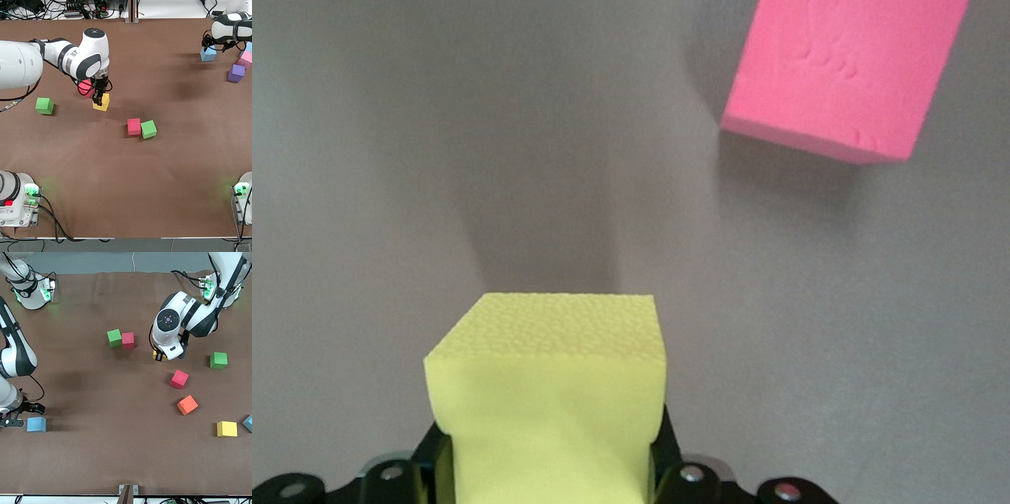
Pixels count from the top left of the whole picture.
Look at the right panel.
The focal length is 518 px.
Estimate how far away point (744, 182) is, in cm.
23.4
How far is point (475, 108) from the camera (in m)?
0.255
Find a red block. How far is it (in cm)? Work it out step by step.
Position in the image: (850, 42)
Edge pixels: (752, 19), (940, 74)
Apparent size = sqrt((940 - 752)**2 + (74 - 19)**2) = 196 px
Physical size ~ 6.1 cm
Distance from the camera = focal length * physical size / apparent size = 518 * 6.1 / 196 = 16.1 cm
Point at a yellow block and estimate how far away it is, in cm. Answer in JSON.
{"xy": [547, 425], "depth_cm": 12.9}
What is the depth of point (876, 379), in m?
0.235
